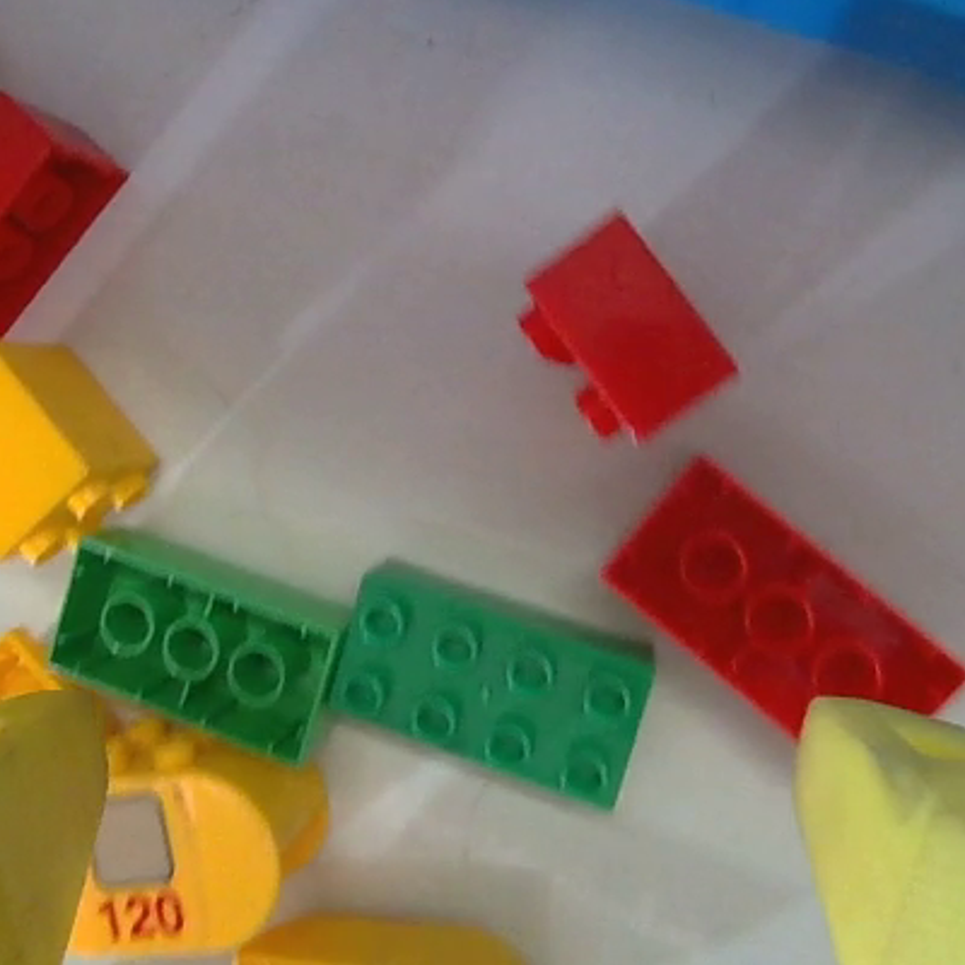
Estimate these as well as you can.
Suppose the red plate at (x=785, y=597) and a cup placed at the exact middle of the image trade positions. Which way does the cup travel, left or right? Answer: Right
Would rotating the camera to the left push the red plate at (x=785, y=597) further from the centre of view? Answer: Yes
